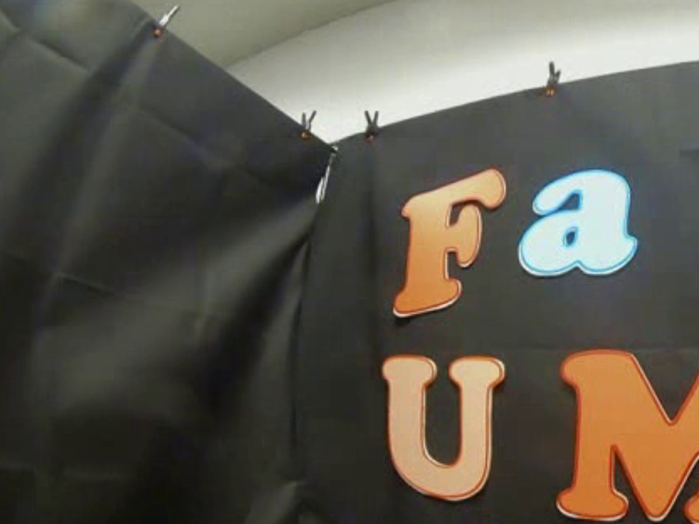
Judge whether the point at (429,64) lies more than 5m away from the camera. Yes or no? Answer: No
